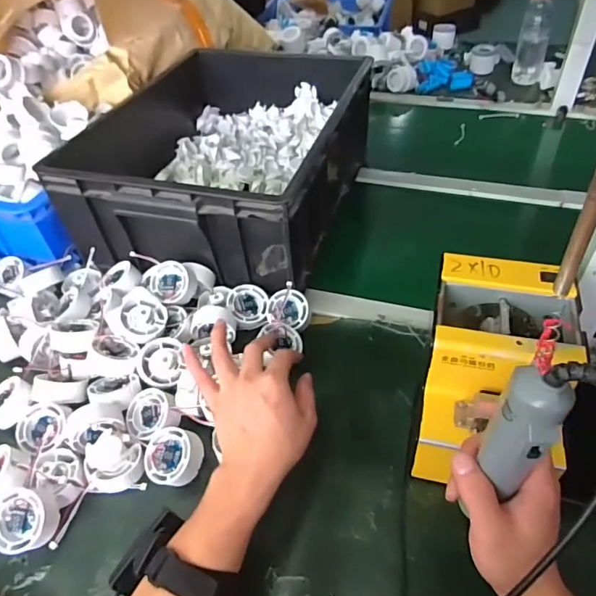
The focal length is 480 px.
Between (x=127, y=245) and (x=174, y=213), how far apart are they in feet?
0.36

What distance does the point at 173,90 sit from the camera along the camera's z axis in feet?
2.84

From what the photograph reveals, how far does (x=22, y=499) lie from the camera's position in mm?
436

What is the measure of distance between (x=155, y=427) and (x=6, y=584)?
0.584 ft

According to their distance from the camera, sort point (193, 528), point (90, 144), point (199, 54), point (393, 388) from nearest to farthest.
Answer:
1. point (193, 528)
2. point (393, 388)
3. point (90, 144)
4. point (199, 54)

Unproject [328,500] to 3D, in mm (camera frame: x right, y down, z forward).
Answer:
(30, 199, 457)

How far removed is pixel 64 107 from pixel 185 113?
223 millimetres

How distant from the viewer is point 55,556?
439 mm

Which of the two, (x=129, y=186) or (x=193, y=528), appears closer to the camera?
(x=193, y=528)

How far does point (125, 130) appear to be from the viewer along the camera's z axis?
0.80 m

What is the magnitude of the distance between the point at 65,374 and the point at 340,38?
1.10m

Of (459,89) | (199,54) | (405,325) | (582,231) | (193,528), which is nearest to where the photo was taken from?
(582,231)

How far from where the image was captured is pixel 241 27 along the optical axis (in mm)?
1107

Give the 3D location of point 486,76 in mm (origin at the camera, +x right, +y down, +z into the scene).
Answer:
(462, -539, 1168)

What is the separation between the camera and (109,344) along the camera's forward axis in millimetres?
557

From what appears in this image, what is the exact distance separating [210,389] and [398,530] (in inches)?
8.57

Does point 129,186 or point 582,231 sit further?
point 129,186

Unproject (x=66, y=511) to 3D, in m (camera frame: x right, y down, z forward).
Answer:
(-0.222, 0.206, 0.457)

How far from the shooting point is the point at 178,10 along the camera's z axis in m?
0.93

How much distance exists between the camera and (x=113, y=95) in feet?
2.67

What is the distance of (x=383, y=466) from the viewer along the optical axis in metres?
0.47

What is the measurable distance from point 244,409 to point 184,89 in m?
0.69

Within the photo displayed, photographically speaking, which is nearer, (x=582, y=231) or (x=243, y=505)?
(x=582, y=231)
